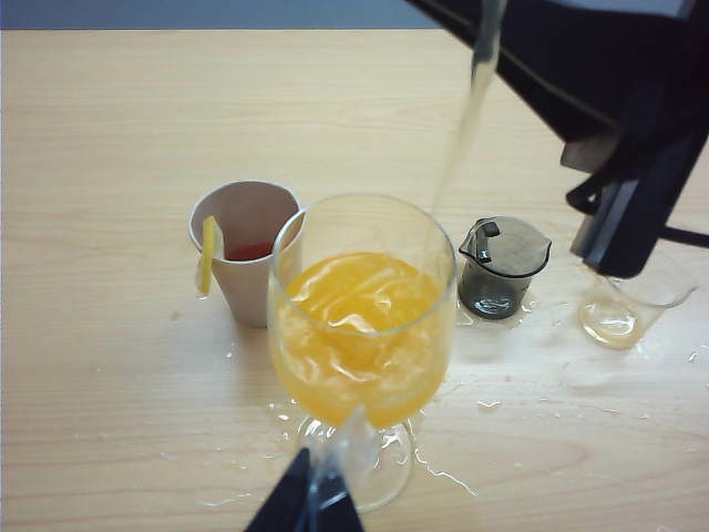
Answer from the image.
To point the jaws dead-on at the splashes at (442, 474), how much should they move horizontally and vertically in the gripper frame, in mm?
58 right, 192 down
